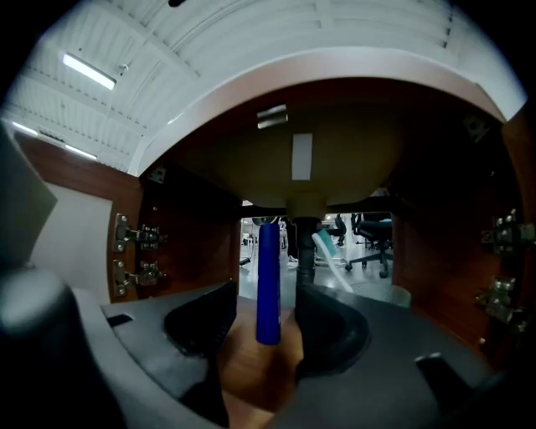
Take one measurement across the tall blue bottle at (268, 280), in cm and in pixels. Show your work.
Actual span ≈ 2.8 cm
Edges: (257, 281), (280, 280)
Apparent span = √((280 − 257)² + (281 − 280)²) = 23 px
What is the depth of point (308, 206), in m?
0.20
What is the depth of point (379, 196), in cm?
31.4
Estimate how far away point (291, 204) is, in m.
0.22
